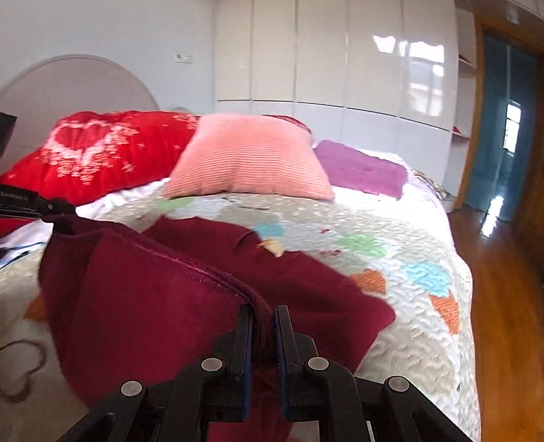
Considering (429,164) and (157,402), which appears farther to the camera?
(429,164)

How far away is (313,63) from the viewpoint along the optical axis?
5.994 feet

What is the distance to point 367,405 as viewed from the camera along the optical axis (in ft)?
0.187

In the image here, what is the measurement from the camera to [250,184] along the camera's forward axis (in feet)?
2.068

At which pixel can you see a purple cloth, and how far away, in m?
(360,168), 0.829 m

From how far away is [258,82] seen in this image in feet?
6.988

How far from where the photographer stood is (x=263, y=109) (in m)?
2.212

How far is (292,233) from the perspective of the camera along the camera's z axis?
1.605 feet

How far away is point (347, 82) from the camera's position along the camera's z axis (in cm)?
176.4

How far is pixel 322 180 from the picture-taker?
0.617 metres

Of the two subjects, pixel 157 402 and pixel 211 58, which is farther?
pixel 211 58

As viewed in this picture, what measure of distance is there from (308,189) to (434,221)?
35.8 centimetres

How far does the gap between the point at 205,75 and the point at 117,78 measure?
985 millimetres

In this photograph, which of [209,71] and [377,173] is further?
[209,71]

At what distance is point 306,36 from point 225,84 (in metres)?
0.929

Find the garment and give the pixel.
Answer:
[154, 298]

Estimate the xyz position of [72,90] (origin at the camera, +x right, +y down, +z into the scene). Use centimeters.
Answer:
(-122.5, -87.5, 112.7)

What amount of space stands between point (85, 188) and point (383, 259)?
739 millimetres

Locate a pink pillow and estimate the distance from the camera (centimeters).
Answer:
(251,158), 60.6 centimeters

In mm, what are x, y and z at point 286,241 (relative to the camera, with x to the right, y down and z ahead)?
(26, 37, 462)
